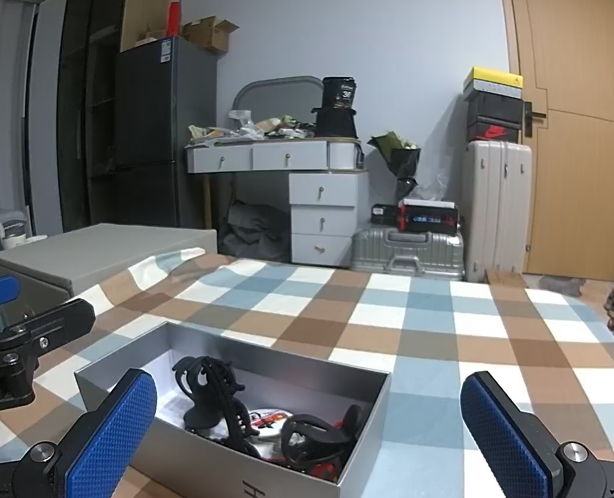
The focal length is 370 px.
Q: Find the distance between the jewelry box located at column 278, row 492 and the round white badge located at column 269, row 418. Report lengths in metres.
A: 0.09
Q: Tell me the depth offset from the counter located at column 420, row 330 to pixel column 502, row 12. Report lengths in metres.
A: 1.23
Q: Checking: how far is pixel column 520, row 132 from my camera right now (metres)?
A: 1.50
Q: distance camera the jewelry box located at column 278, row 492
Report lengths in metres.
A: 0.14
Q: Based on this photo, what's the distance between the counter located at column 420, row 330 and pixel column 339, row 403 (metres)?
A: 0.20
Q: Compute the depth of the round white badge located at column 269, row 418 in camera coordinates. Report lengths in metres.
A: 0.23
